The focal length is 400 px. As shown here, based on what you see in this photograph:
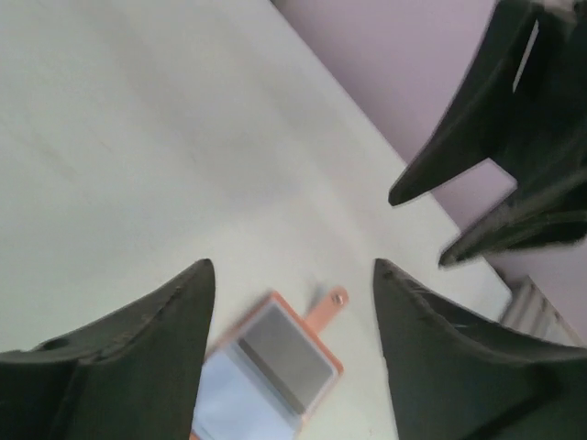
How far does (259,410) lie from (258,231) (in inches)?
7.14

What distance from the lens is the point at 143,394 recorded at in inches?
3.16

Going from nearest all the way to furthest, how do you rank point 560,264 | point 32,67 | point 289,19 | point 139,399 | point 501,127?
1. point 139,399
2. point 501,127
3. point 32,67
4. point 560,264
5. point 289,19

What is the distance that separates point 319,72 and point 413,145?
0.709ft

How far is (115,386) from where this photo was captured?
0.068 metres

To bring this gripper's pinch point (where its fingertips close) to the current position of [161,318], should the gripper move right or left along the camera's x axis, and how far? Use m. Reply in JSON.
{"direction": "left", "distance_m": 0.031}

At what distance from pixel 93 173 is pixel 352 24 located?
1.831ft

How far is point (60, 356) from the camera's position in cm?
6.3

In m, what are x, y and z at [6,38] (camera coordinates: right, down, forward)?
(-0.292, -0.185, 0.401)

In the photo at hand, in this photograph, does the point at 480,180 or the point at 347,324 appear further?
the point at 480,180

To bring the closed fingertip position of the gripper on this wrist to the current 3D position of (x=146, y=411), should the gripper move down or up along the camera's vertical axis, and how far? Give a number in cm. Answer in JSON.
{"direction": "down", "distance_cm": 2.2}

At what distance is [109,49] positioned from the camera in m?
0.466

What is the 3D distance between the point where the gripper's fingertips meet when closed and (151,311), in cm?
6.5

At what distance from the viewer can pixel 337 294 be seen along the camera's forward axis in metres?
0.440

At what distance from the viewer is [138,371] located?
78mm

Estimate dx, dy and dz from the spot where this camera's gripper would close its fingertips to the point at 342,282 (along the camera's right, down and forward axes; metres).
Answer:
(0.057, 0.055, 0.309)

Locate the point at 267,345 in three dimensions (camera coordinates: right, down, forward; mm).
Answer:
(-24, 115, 361)

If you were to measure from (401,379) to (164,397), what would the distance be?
0.205 feet

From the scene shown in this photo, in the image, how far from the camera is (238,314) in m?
0.370

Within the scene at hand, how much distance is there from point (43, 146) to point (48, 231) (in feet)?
0.293

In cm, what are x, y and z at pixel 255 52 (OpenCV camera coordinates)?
(-6.0, -26.5, 62.4)

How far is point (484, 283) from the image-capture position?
0.608 meters

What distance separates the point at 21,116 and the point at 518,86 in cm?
40.5

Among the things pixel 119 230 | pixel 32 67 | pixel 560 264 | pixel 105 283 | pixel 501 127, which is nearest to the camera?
pixel 501 127

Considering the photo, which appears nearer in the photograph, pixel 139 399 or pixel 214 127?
pixel 139 399

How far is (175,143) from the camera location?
44.2 cm
